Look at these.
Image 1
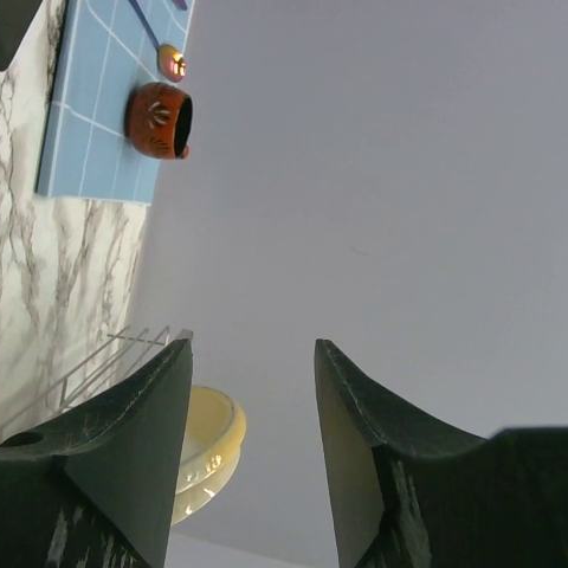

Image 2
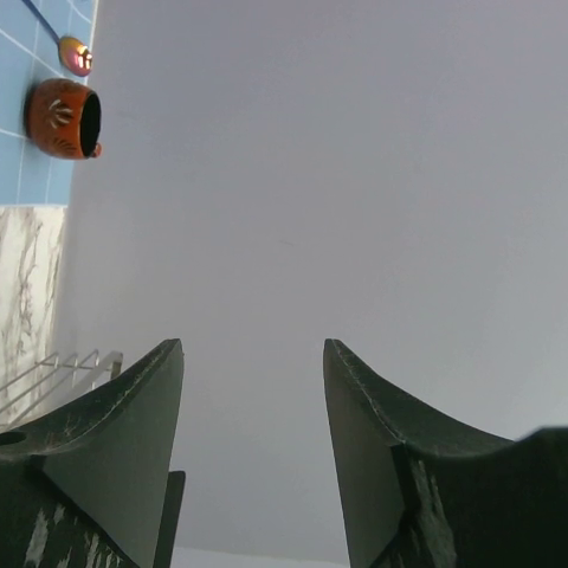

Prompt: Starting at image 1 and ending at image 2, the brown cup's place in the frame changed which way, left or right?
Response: Left

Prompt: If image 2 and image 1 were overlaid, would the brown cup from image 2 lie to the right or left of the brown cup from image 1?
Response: Left

